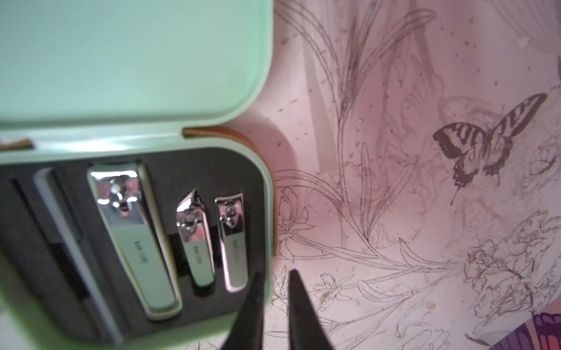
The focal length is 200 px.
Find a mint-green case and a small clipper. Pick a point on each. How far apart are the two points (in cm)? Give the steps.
Mint-green case: pixel (115, 73), depth ≈ 5.8 cm
Small clipper: pixel (228, 204), depth ≈ 8.9 cm
Difference in the image plane ≈ 4.8 cm
Depth difference = 8.9 − 5.8 = 3.1 cm
Distance = √(difference in the image plane² + depth difference²) = √(4.8² + 3.1²) = 5.7 cm
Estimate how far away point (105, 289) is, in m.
0.088
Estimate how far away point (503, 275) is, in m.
0.223
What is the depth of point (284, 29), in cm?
8.2
